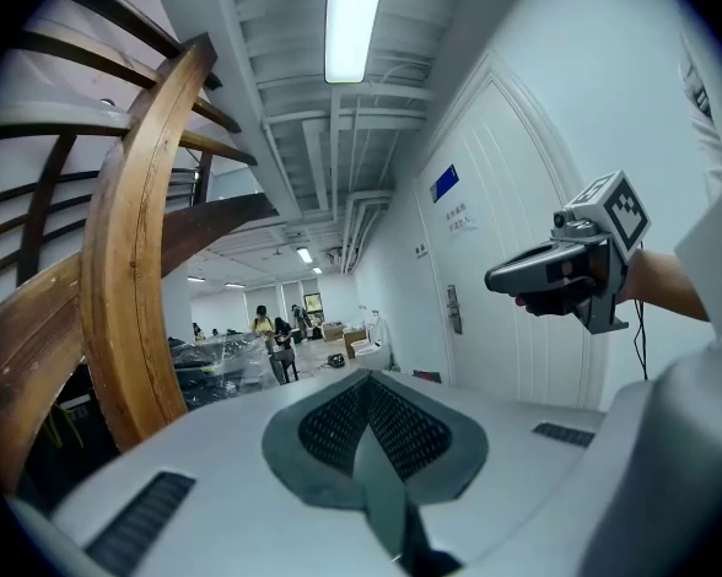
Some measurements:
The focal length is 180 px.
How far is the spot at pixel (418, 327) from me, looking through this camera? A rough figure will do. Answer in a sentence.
The spot at pixel (418, 327) is at a depth of 78 inches.
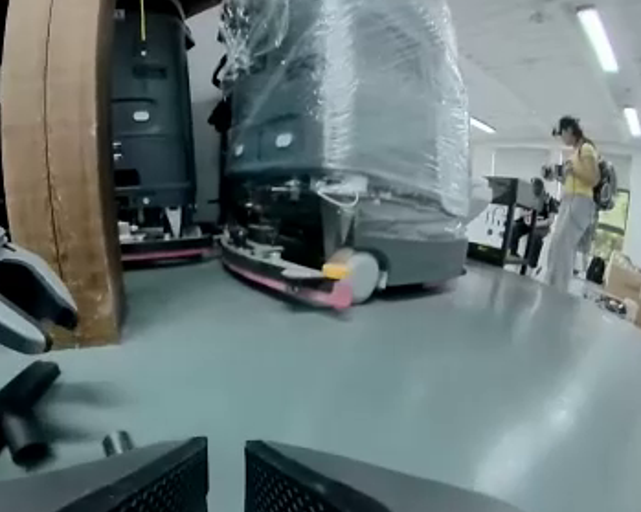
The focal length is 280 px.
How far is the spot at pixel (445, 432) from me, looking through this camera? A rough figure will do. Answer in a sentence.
The spot at pixel (445, 432) is at a depth of 12 inches.
